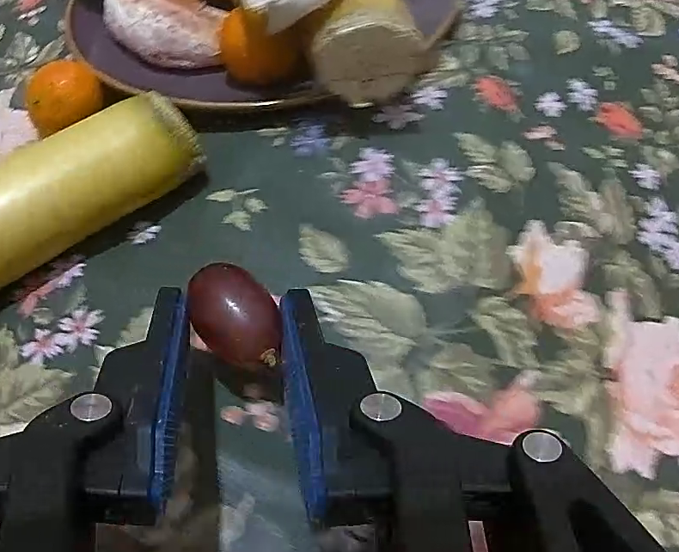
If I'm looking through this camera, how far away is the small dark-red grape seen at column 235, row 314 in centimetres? 11.0 centimeters
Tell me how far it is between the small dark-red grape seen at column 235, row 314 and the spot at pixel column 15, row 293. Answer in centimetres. 8.5 centimeters
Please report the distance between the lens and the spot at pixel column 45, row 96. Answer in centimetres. 16.9 centimeters
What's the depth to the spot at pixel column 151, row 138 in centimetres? 15.0 centimeters
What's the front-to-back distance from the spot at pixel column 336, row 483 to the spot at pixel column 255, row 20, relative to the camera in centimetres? 8.5 centimeters
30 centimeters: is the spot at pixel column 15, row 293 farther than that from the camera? no
